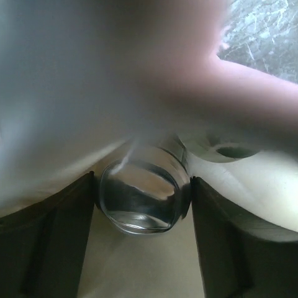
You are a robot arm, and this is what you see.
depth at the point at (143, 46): 10.5 inches
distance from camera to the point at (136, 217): 5.1 inches
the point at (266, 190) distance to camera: 10.5 inches
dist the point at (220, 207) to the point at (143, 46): 8.8 inches
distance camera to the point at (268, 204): 10.6 inches
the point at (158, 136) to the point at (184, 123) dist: 1.3 inches
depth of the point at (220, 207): 3.6 inches
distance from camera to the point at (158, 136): 11.0 inches
